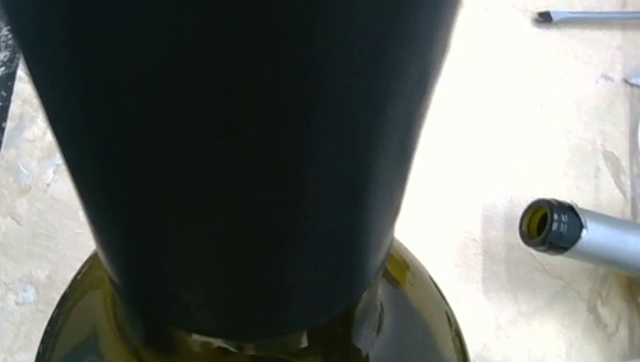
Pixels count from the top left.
Between the surface at (632, 255) and the surface at (328, 292), the object deeper in the scene is the surface at (632, 255).
Looking at the surface at (135, 318) and the surface at (445, 119), the one further back is the surface at (445, 119).
The surface at (454, 210) appears at a camera distance of 337 millimeters.
distance from the surface at (606, 204) to the surface at (328, 292) is roughly 359 millimeters
The distance between the camera and the surface at (508, 69) comes out to 377 millimeters.
The distance between the lens and the surface at (606, 204) is 378 millimeters.
